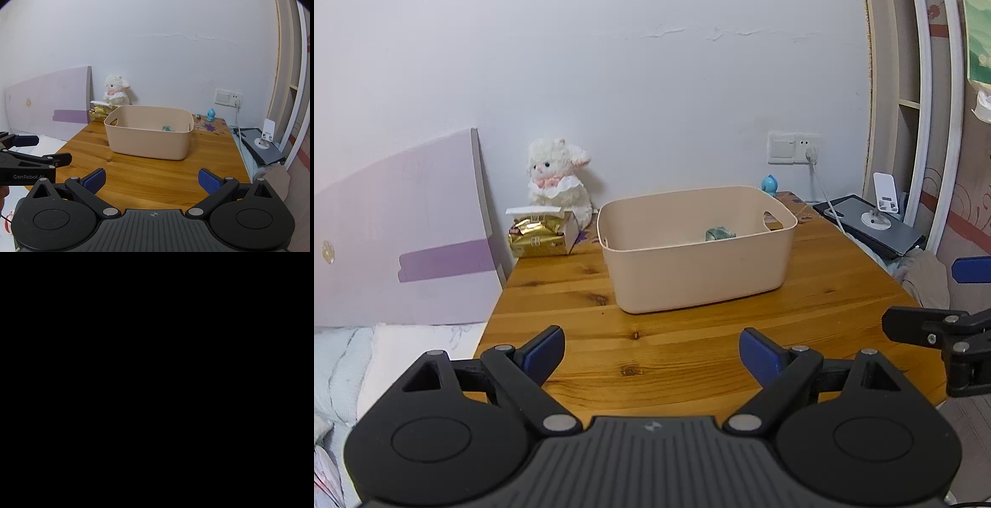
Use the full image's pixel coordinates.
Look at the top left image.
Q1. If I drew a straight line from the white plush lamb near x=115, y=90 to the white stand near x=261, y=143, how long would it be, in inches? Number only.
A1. 32.7

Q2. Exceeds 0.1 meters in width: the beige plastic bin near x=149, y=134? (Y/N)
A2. Y

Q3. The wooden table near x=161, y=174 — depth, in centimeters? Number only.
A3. 41.7

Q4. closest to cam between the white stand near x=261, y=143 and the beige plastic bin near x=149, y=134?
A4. beige plastic bin

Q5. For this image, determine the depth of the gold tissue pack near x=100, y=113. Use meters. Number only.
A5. 0.694

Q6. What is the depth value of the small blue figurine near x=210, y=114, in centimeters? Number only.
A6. 72.6

